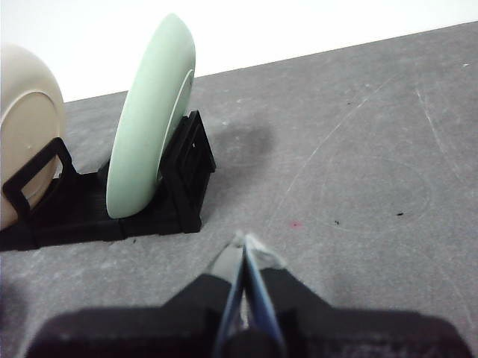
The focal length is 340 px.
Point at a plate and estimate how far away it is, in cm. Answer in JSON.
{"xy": [154, 106], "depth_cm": 24.4}
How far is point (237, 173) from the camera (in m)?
0.401
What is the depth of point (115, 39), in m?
0.728
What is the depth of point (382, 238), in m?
0.273
